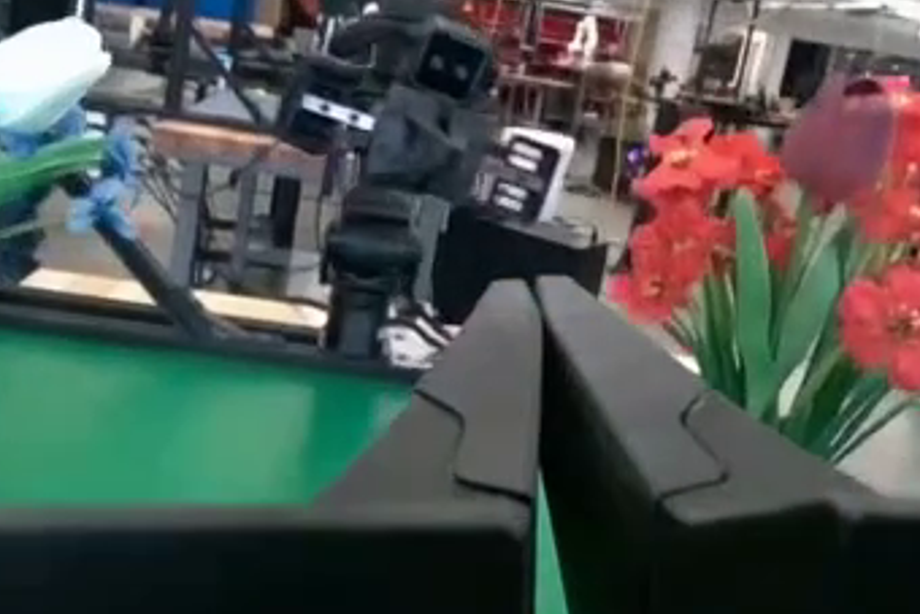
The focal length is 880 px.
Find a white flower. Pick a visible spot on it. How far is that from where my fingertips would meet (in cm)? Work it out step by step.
Where the fingertips would meet: at (514, 328), depth ≈ 10.9 cm
White flower: at (39, 71), depth ≈ 30.1 cm
Forward = object depth - fingertip depth = 30.1 - 10.9 = 19.2 cm
Right of the fingertips ≈ -14.5 cm
Down from the fingertips ≈ -5.5 cm
Straight-line distance = sqrt(forward^2 + right^2 + down^2) = sqrt(19.2^2 + (-14.5)^2 + (-5.5)^2) = 24.7 cm
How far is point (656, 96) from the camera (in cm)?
501.5
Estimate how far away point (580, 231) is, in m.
2.979
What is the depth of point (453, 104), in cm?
57.1
